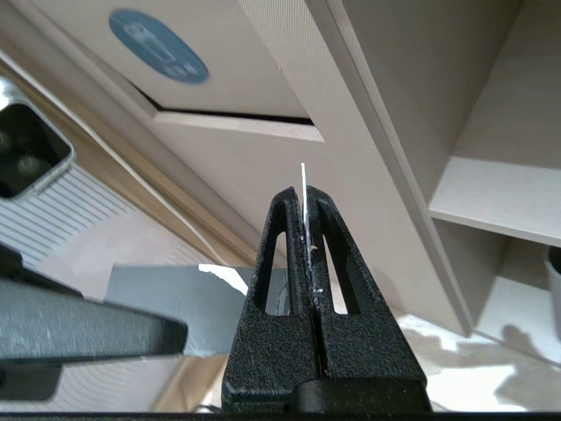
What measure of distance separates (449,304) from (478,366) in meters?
0.199

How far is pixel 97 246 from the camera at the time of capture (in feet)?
2.111

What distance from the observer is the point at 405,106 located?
30.4 centimetres

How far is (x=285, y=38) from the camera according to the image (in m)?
0.237

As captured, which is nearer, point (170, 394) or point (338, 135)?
point (338, 135)

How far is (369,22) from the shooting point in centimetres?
24.6

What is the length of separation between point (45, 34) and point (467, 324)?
744 mm

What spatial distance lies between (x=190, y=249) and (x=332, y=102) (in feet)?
1.926

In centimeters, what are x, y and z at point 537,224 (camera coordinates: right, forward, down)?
(21.2, 31.7, 1.2)

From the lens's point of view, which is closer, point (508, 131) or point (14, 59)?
point (508, 131)

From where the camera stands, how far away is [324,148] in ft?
1.110

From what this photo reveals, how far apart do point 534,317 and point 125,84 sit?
2.337ft

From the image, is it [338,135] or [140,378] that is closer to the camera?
[338,135]

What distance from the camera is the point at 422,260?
45.9 centimetres

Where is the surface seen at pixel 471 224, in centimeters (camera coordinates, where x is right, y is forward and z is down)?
(17.7, 35.5, 1.3)

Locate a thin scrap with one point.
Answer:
(304, 183)

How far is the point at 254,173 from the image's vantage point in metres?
0.487

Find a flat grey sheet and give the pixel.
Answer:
(156, 304)

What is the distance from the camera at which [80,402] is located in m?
0.691
